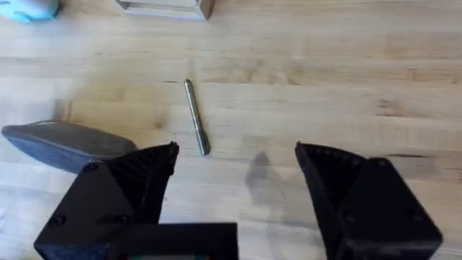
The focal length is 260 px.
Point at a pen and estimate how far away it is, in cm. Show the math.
Pixel: (196, 118)
Endpoints: (185, 79), (206, 155)
Apparent size = sqrt((206 - 185)^2 + (155 - 79)^2) = 79 px
Actual size: about 14.5 cm
Distance from the camera = focal length * actual size / apparent size = 260 * 14.5 / 79 = 47.7 cm
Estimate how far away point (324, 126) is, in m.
0.421
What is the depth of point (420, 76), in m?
0.402
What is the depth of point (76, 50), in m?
0.558
